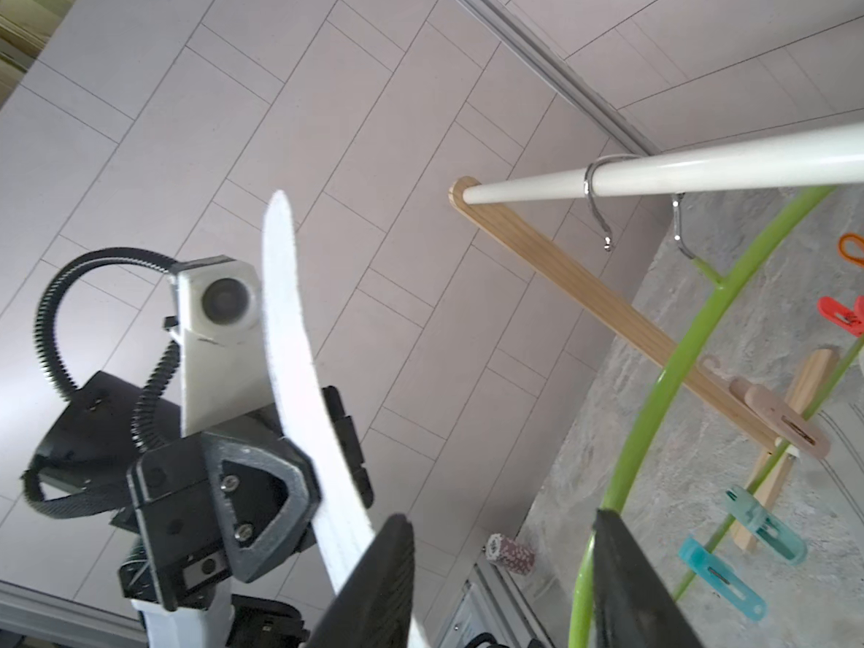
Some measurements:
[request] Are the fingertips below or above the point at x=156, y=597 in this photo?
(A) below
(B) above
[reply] (B)
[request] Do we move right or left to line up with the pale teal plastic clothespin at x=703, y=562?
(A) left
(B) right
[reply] (B)
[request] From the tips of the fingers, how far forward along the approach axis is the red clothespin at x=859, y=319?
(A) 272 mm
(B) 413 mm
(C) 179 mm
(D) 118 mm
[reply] (C)
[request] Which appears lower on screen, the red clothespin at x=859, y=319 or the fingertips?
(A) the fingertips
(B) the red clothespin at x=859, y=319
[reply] (A)
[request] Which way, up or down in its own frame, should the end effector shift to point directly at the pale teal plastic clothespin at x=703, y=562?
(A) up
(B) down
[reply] (B)
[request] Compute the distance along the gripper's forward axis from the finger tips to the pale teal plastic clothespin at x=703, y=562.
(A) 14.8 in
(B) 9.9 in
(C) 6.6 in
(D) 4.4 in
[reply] (D)
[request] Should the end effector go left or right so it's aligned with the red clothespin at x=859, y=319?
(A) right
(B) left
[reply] (A)
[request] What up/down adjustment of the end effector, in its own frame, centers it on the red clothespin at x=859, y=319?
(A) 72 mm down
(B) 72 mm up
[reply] (A)
